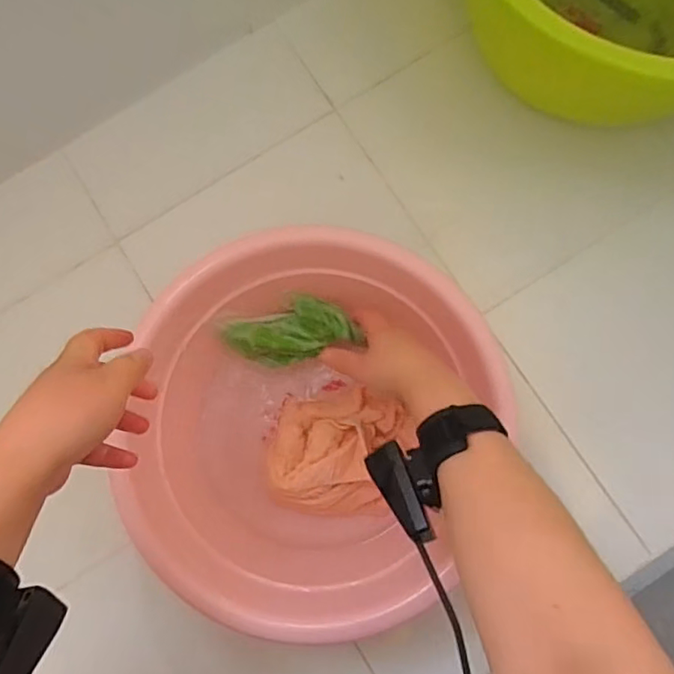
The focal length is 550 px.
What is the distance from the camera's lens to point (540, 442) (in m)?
0.592

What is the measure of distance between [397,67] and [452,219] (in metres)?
0.189

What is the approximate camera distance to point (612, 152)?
0.633 metres

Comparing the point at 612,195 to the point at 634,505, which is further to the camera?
the point at 612,195

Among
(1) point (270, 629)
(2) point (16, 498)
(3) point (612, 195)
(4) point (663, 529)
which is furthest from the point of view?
(3) point (612, 195)

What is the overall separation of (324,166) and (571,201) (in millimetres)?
290

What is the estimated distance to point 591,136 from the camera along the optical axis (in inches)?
24.71

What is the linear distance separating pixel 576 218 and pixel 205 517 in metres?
0.535

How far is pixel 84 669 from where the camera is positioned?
0.591 metres

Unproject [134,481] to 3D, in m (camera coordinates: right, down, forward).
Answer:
(-0.178, 0.127, 0.479)

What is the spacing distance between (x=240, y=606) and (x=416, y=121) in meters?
0.539

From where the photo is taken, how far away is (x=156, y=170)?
0.642 meters

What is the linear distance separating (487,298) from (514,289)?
3.2 centimetres

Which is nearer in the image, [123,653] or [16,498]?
[16,498]

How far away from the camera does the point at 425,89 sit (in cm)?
62.9

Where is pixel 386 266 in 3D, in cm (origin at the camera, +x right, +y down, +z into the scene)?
(4.6, -6.5, 50.7)

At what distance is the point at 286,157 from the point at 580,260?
14.20 inches

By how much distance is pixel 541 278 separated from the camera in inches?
24.44

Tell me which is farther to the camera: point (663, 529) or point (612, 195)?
point (612, 195)

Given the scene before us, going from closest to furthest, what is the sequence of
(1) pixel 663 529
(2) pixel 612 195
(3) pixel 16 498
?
(3) pixel 16 498
(1) pixel 663 529
(2) pixel 612 195

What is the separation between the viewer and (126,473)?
478mm

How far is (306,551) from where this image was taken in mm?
601

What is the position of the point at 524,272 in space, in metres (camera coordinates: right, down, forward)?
(0.215, -0.074, 0.624)
